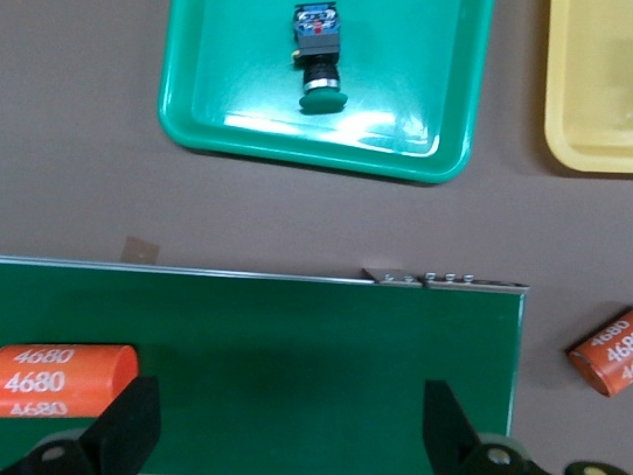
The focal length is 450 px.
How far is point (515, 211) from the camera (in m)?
0.395
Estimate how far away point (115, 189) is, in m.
0.379
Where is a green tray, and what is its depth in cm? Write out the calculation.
Location: (414, 2)
Edge pixels: (169, 25), (482, 66)
Span in the image = √((482 − 169)² + (66 − 25)²) = 316 px
Real span ≈ 25.0 cm
Distance = focal length × real span / span in the image = 450 × 25.0 / 316 = 35.6 cm
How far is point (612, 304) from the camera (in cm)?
40.5
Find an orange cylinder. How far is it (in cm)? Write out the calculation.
Location: (30, 379)
Edge pixels: (58, 344), (58, 417)
Span in the image = 417 − 344 = 73 px
Real span ≈ 4.4 cm
Distance = focal length × real span / span in the image = 450 × 4.4 / 73 = 27.1 cm
